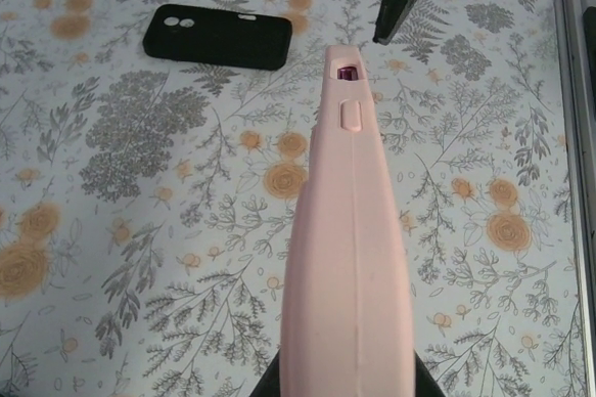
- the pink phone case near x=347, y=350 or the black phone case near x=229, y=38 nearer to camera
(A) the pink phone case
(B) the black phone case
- (A)
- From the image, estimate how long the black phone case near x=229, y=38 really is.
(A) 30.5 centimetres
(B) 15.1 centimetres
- (B)
